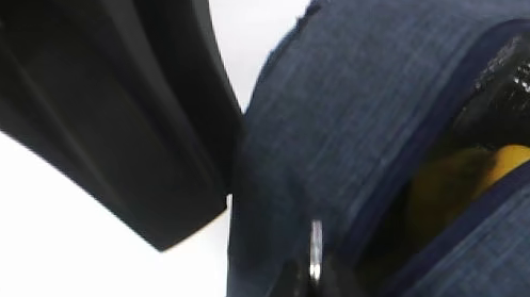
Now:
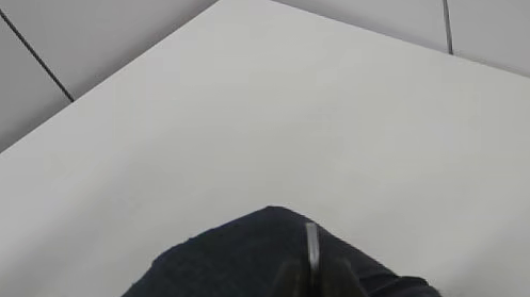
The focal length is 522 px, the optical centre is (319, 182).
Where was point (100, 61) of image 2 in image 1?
out of view
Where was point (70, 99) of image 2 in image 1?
out of view
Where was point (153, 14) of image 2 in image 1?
out of view
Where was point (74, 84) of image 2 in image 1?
out of view
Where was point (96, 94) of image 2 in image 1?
out of view
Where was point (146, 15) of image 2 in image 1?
out of view
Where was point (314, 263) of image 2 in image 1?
on the gripper
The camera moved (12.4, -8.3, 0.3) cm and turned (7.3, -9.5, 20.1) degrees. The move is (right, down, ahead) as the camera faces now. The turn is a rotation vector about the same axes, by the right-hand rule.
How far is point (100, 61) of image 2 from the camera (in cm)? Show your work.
Same point in image 1: out of view, so can't triangulate
Depth by eye ≈ 72.2 cm
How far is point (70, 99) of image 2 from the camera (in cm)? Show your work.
Same point in image 1: out of view, so can't triangulate
Depth by eye ≈ 72.0 cm
